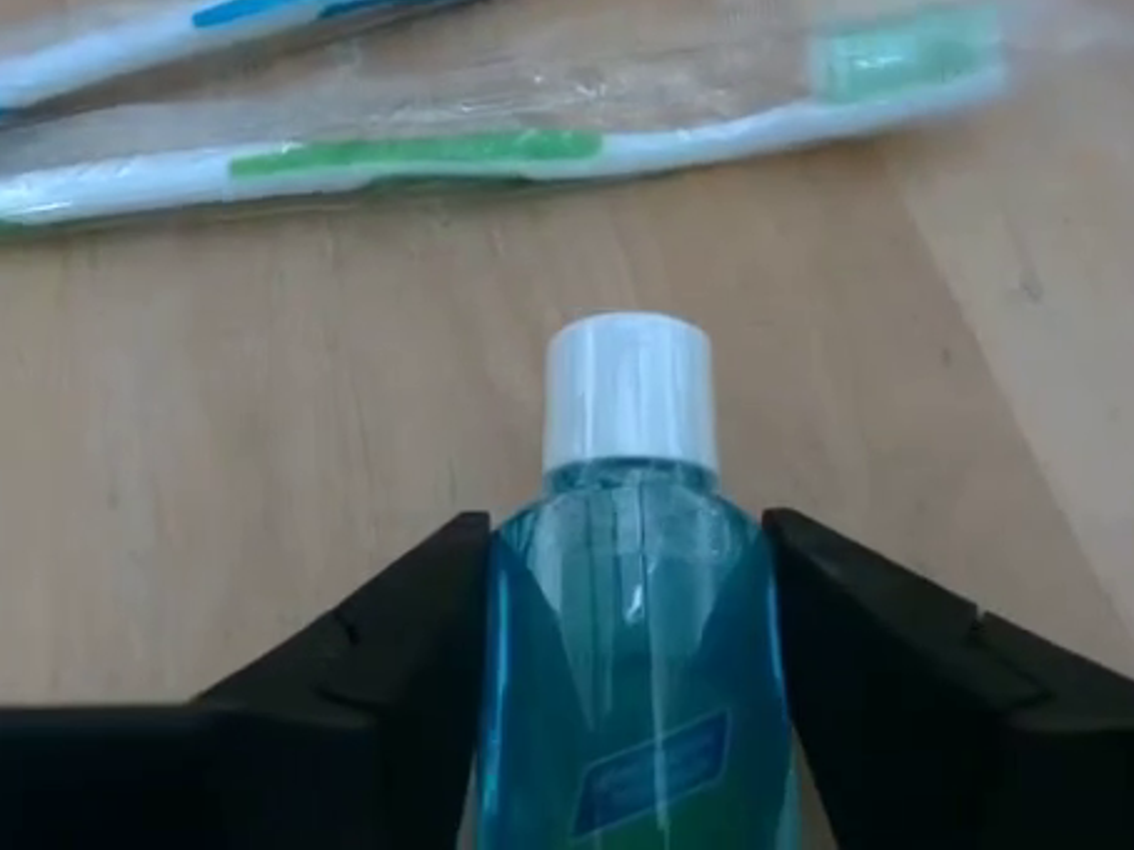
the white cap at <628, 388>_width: 2.0 cm.
